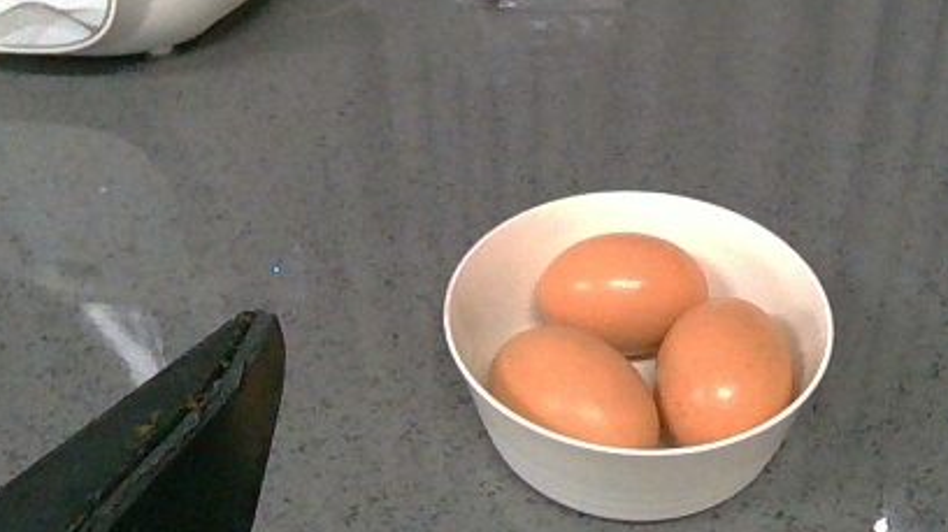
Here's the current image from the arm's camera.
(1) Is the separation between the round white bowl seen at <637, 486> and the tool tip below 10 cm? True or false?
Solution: False.
